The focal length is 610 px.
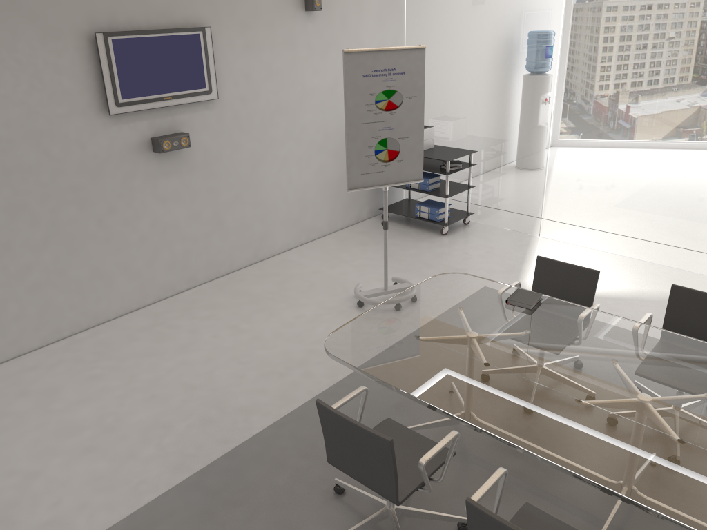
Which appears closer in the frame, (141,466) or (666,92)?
(141,466)

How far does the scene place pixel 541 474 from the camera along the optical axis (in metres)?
3.34

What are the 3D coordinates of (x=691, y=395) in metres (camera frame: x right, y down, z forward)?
(1.53, 0.59, 2.77)

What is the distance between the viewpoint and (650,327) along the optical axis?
334 centimetres

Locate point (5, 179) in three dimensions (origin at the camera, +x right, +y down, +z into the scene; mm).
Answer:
(-2426, -594, 4264)

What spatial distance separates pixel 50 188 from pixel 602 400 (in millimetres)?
3960

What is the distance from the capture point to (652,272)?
227 inches

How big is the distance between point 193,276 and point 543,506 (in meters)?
3.71

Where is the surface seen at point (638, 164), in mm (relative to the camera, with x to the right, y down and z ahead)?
(2677, -944, 5756)

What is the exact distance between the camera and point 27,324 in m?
4.63

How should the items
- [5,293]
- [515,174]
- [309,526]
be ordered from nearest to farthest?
[309,526], [5,293], [515,174]

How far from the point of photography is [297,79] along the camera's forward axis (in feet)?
19.8

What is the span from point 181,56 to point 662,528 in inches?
182

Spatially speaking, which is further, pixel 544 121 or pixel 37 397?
pixel 544 121

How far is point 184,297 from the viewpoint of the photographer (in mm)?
5517

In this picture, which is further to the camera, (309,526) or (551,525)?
(309,526)

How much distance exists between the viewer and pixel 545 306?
3601 mm

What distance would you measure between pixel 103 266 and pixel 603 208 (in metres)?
4.70

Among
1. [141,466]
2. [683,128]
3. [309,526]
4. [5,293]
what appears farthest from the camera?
[683,128]

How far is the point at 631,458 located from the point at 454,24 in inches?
211

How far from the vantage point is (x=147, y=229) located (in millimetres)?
5190

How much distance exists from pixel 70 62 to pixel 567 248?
16.0 feet

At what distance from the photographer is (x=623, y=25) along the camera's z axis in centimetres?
547
